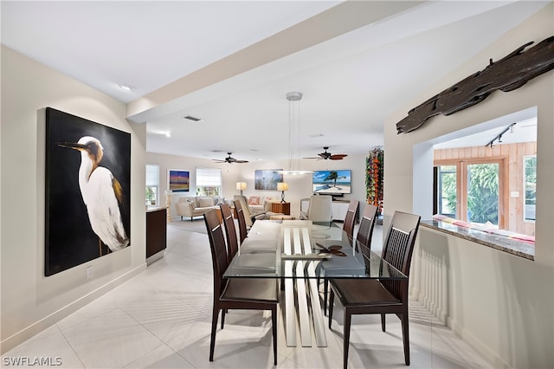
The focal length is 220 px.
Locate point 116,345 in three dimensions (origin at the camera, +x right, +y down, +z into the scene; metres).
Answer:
(-1.29, 1.29, 1.76)

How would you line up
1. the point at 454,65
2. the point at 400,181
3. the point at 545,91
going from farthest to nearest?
1. the point at 400,181
2. the point at 454,65
3. the point at 545,91

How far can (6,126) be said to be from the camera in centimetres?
167

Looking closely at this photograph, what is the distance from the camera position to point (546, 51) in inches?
46.8

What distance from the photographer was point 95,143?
7.75ft

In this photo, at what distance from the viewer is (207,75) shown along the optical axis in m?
1.97

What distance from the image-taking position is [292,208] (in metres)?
8.89

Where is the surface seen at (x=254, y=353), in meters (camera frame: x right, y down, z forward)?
(-0.17, 1.29, 1.67)

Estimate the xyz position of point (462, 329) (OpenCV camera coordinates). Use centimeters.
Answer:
(155, 121, 183)

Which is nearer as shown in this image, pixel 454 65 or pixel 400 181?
pixel 454 65

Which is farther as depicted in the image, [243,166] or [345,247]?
[243,166]

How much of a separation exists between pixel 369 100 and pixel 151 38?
7.53 ft

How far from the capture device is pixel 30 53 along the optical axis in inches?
69.2

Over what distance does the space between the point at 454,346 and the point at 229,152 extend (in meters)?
6.33

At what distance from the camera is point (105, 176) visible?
8.15 feet

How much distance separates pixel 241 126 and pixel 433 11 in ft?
10.4

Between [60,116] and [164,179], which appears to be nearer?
[60,116]

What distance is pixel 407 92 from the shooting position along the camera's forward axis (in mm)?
2432

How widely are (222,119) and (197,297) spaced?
2554 millimetres

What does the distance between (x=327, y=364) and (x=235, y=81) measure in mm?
2313

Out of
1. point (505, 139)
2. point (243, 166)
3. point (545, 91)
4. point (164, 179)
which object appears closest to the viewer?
point (545, 91)

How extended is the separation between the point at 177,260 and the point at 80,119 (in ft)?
8.26

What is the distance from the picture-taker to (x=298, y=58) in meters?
1.53
